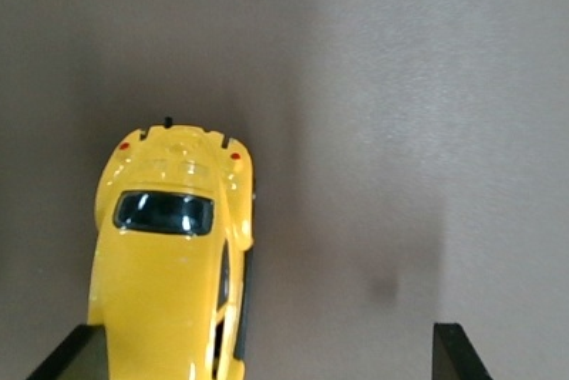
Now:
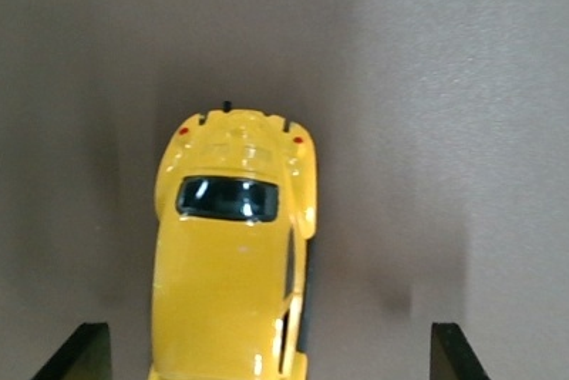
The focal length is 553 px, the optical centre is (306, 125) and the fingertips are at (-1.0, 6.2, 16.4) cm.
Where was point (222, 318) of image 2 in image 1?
[158, 328]
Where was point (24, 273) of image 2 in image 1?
out of view
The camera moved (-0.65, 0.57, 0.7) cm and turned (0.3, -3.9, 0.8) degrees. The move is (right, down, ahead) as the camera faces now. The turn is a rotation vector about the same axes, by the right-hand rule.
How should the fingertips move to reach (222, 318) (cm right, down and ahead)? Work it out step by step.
Match in image 1: (158, 328)
Lens distortion: small
Corrected for the turn = (158, 328) rotated by (-0.3, 3.9, -0.8) degrees = (200, 330)
Disparity in x = 200 − 222 = -22 px
Pixels from centre = 200 − 306 = -106 px
Depth = (focal length × move right − pixels from centre × move ahead) / disparity = (553 × (-0.65) − (-106) × 0.7) / (-22) = (-359.45 − (-74.2)) / (-22) = -285.25 / (-22) = 13.0 cm
Right of the camera = (x − centre x) × depth / focal length = (222 − 306) × 13.0 / 553 = -2.0 cm
Down from the camera = (y − centre y) × depth / focal length = (318 − 125) × 13.0 / 553 = 4.5 cm
Offset = (right, down, depth) − fingertips = (-2.0, 4.5, 13.0) − (-1.0, 6.2, 16.4) = (-1.0, -1.7, -3.4) cm
Is that point where the fingertips would close? no
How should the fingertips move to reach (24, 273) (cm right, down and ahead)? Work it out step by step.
Match in image 1: out of view, so can't triangulate
Estimated depth ≈ 17.6 cm
Right of the camera = (x − centre x) × depth / focal length = (24 − 306) × 17.6 / 553 = -9.0 cm
Down from the camera = (y − centre y) × depth / focal length = (273 − 125) × 17.6 / 553 = 4.7 cm
Offset = (right, down, depth) − fingertips = (-9.0, 4.7, 17.6) − (-1.0, 6.2, 16.4) = (-8.0, -1.5, 1.2) cm
Is that point where the fingertips would close? no
